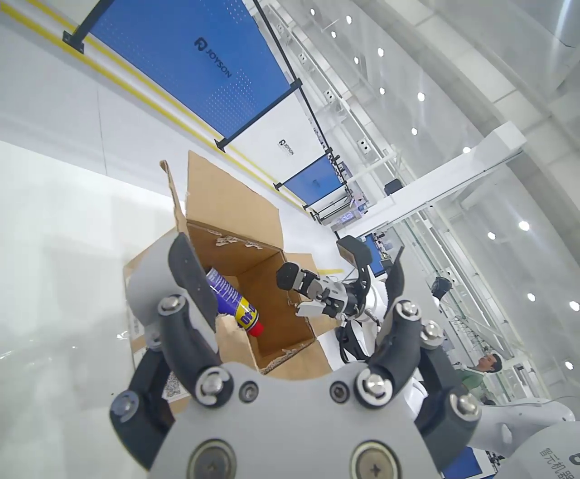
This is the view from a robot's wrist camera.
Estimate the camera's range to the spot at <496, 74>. Approximately 16.6 feet.
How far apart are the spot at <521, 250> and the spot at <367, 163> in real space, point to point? Roughly 17.3 feet.
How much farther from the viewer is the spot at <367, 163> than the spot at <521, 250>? It's 7.1 feet deeper.
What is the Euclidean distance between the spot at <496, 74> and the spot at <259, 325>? Straight line: 27.4 feet.
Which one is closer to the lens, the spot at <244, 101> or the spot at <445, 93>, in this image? The spot at <244, 101> is closer.
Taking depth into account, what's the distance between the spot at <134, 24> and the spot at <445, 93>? I get 26.5 feet.
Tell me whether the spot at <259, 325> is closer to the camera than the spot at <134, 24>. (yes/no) Yes.
